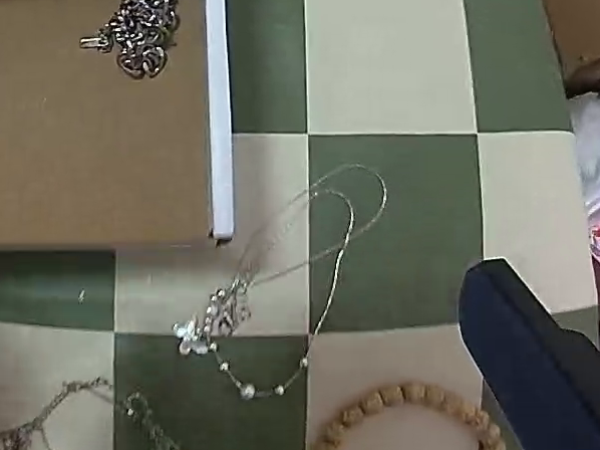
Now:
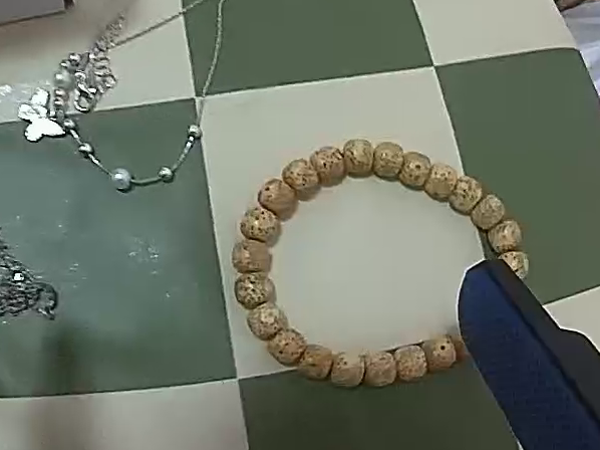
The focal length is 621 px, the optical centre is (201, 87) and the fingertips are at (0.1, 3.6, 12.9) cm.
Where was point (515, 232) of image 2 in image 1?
[502, 449]
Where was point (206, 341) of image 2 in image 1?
out of view
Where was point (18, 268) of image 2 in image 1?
[166, 442]
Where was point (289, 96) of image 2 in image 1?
[376, 340]
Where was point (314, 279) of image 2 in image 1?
out of view
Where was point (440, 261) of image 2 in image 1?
out of view
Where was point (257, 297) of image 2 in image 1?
out of view
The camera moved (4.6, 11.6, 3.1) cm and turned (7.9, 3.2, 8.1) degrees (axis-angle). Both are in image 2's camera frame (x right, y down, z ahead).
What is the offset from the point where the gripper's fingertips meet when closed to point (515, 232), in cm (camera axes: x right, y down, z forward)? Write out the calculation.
In image 1: (502, 449)
Lens distortion: too large to triangulate
Estimated depth ≈ 15.3 cm
Right of the camera ≈ 8.7 cm
Down from the camera ≈ 4.0 cm
From the fingertips = (right, down, depth) - fingertips = (8.7, 4.0, 15.3) - (0.1, 3.6, 12.9) = (8.6, 0.4, 2.4) cm
Between the fingers? no
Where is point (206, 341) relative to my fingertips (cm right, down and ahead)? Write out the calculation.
In image 1: out of view, so can't triangulate
Estimated depth ≈ 15.1 cm
Right of the camera ≈ 0.1 cm
Down from the camera ≈ 6.5 cm
From the fingertips = (right, down, depth) - fingertips = (0.1, 6.5, 15.1) - (0.1, 3.6, 12.9) = (0.0, 2.9, 2.2) cm
Between the fingers? no
